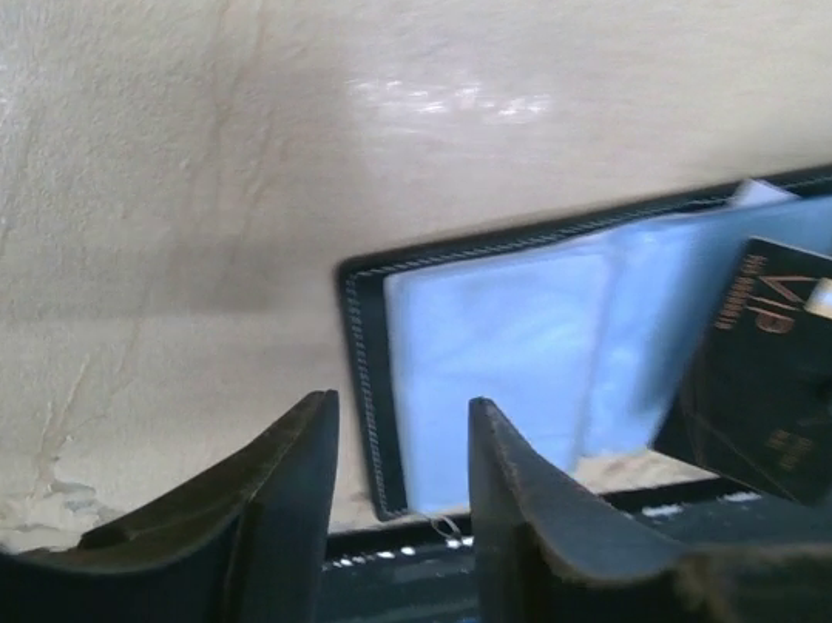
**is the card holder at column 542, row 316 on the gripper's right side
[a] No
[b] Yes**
[b] Yes

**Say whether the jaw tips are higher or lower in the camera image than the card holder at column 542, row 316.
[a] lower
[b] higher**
[a] lower

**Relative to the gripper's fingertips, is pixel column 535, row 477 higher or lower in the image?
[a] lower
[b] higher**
[a] lower

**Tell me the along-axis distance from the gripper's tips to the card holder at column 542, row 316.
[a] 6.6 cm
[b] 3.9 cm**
[b] 3.9 cm

